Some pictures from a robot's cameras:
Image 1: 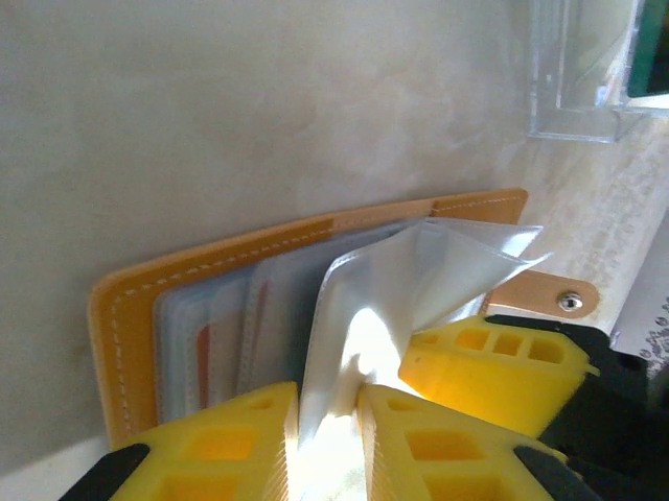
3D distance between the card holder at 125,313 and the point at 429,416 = 0.058 m.
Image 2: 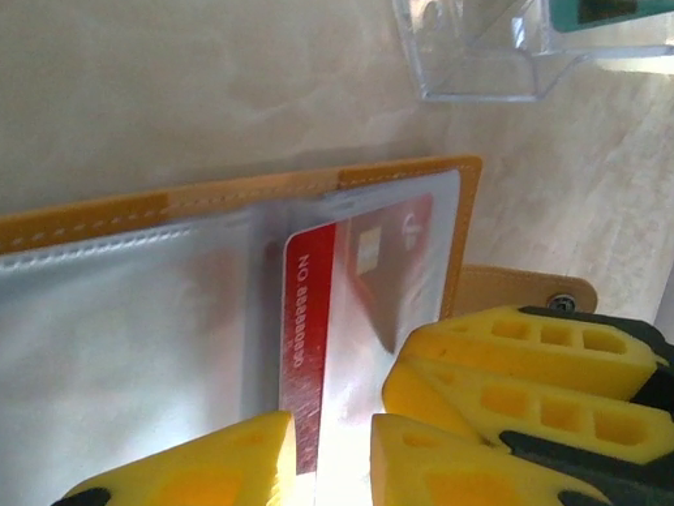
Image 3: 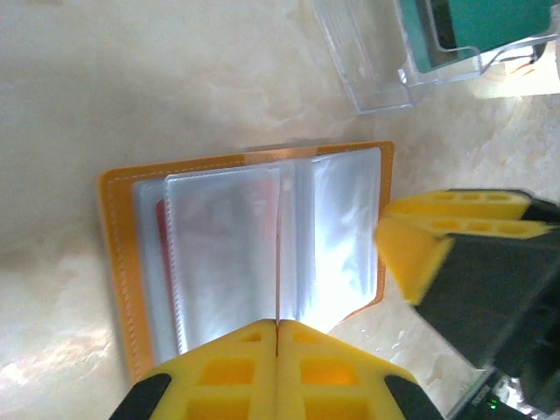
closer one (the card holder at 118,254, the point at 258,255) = The card holder at 118,254.
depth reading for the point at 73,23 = 0.101 m.
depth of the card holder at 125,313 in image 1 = 0.076 m.
